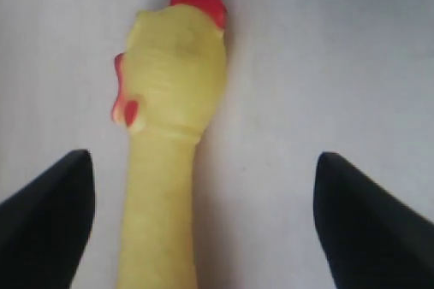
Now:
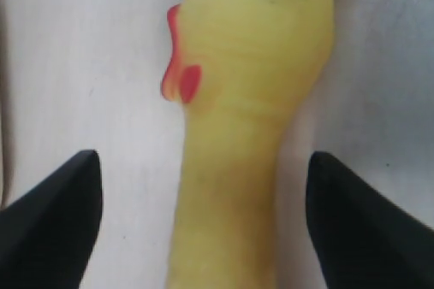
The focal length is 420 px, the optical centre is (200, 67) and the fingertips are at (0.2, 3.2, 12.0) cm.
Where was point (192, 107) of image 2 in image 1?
[132, 129]
